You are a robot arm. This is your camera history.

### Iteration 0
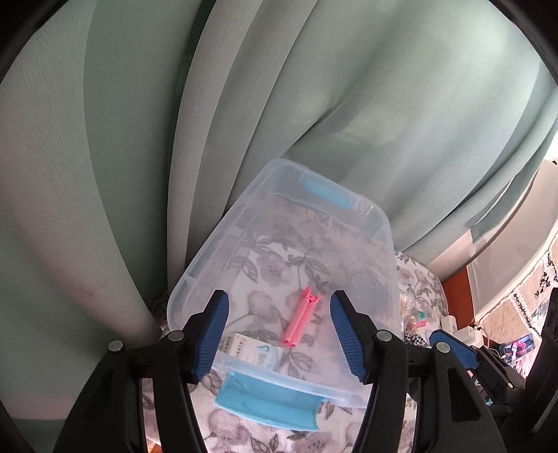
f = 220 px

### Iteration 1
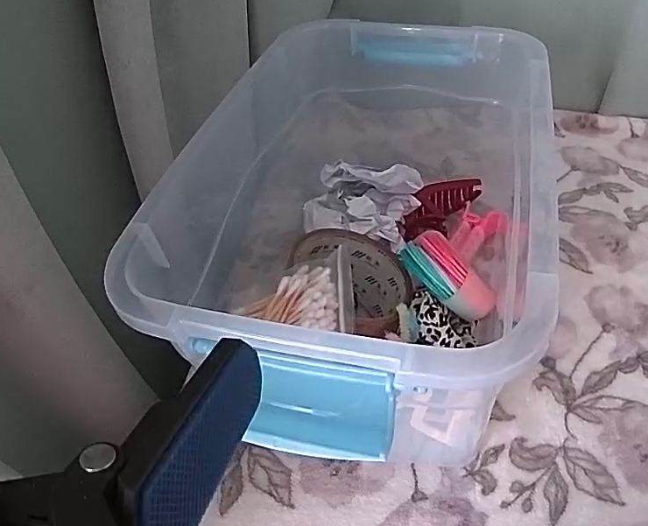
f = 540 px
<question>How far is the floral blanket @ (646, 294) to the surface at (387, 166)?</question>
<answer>~27.1 centimeters</answer>
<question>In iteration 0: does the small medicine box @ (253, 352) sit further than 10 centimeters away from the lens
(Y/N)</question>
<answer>Y</answer>
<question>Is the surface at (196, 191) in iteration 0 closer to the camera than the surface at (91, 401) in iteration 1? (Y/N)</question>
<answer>Y</answer>
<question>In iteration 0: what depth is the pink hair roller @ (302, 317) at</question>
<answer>~30.1 centimeters</answer>
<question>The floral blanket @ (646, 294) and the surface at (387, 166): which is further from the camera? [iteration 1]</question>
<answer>the surface at (387, 166)</answer>
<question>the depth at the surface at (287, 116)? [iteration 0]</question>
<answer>~29.2 centimeters</answer>
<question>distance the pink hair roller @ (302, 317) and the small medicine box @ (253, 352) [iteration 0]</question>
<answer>~10.7 centimeters</answer>
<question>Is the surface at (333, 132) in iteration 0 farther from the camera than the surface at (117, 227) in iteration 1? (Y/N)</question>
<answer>N</answer>
